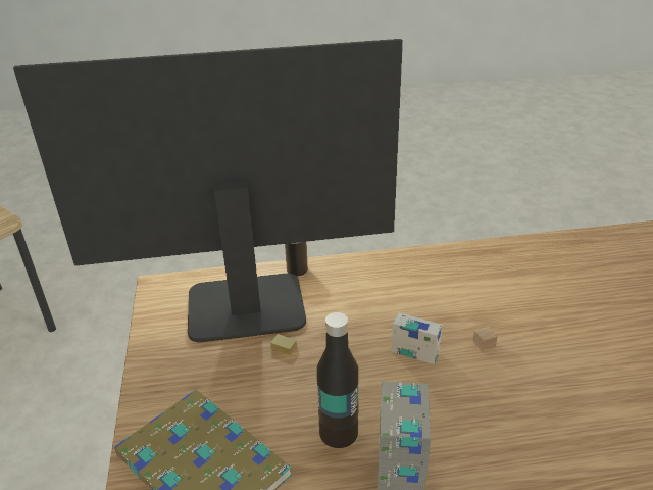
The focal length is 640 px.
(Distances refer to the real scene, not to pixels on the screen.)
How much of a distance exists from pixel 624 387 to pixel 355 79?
2.188 feet

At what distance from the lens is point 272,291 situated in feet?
4.122

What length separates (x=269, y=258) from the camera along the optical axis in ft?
8.564

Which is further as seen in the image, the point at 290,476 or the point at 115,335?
the point at 115,335

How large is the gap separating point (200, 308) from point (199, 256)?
144.6cm

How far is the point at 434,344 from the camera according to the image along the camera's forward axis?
1072mm

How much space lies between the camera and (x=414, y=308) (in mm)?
1219

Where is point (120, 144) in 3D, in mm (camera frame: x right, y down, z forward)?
(-324, -159, 1003)

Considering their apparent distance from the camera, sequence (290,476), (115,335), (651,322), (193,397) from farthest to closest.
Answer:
(115,335) > (651,322) > (193,397) > (290,476)

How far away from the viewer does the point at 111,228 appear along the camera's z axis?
1085 millimetres

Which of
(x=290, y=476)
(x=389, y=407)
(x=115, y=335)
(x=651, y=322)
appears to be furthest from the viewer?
(x=115, y=335)

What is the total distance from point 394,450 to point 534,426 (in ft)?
0.990

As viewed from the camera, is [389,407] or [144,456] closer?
[389,407]

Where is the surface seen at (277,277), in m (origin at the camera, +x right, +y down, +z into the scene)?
(-0.101, 0.065, 1.294)

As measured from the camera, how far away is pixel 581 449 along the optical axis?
0.948m

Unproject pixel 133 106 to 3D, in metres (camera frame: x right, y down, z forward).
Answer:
(-0.296, -0.211, 0.972)

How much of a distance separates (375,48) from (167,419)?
65.8 centimetres

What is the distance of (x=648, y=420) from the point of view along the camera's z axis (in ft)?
3.249

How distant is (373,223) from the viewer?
1.163m

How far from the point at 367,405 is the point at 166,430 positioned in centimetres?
31.6

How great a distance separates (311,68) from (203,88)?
6.64 inches

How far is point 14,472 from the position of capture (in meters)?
1.796
